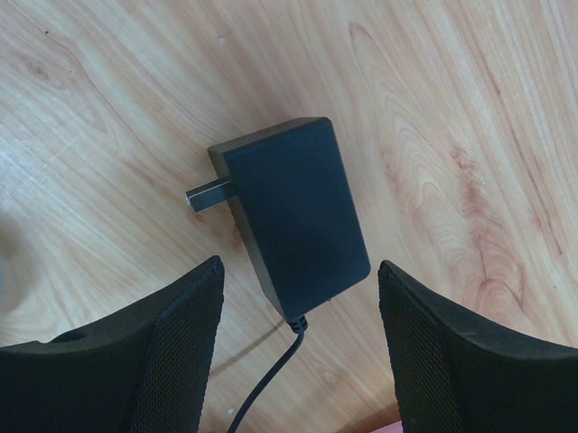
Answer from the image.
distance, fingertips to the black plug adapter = 4.0 centimetres
